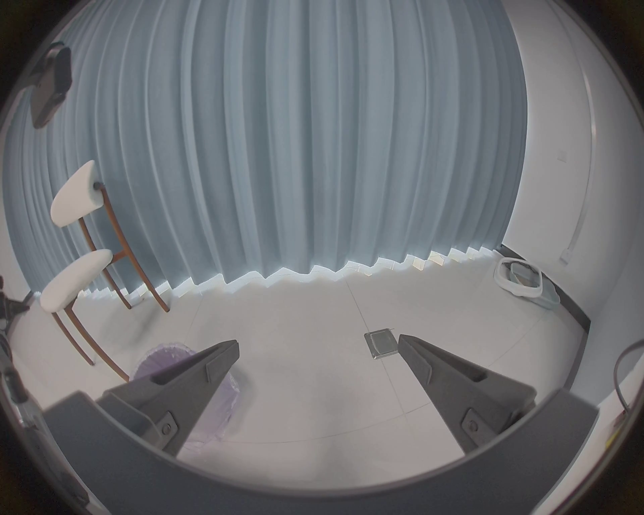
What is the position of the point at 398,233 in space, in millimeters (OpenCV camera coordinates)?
(442, -137, 936)

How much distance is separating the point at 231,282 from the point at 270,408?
0.67 metres

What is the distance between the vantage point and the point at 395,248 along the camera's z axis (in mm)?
991

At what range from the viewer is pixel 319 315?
0.75 meters

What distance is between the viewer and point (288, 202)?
76.8 cm

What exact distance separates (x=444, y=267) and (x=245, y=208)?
4.153 ft

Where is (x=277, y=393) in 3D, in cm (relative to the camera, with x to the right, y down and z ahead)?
(-14.4, 44.0, 46.6)

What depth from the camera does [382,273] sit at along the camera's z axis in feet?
3.29

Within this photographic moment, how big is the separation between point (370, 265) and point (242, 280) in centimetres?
76.0

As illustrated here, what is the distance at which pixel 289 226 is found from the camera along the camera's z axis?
0.84m

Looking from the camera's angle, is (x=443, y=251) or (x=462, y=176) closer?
(x=462, y=176)

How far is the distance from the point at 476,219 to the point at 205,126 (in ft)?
5.35

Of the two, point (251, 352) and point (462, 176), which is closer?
point (251, 352)

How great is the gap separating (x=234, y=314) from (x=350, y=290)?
0.59 meters

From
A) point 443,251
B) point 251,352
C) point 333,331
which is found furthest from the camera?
point 443,251

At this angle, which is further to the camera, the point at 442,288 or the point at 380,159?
the point at 442,288

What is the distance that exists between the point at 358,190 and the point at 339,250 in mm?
323

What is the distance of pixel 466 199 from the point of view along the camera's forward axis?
845mm

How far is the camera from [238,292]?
2.860 ft

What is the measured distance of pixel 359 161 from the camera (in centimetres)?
73.8

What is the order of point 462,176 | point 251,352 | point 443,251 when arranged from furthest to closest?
point 443,251, point 462,176, point 251,352

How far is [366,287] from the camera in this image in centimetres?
90.4

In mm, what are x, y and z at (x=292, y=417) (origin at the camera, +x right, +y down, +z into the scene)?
(-86, 479, 402)
